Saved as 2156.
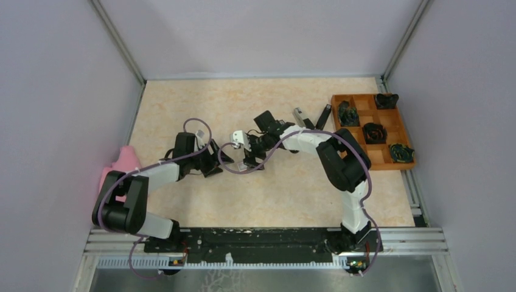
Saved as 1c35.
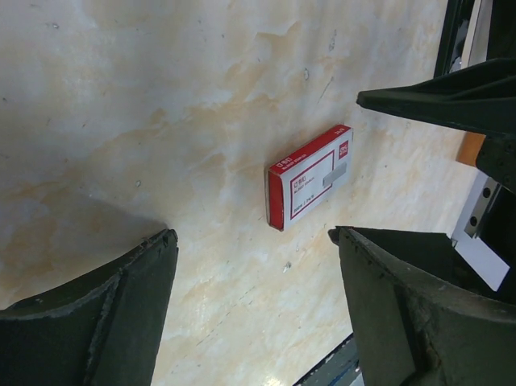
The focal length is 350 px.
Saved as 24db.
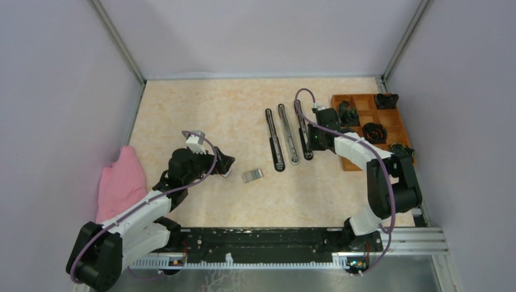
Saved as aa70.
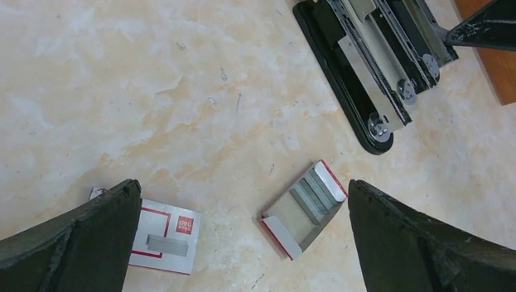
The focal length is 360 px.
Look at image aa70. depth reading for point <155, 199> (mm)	228
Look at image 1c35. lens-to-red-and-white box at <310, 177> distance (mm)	195
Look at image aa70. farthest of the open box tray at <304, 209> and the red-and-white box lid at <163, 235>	open box tray
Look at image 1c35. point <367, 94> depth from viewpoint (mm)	170
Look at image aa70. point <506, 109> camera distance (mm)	473
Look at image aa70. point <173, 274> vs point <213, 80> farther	point <213, 80>
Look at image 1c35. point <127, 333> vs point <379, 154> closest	point <127, 333>
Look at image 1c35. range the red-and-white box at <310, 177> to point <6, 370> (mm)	162
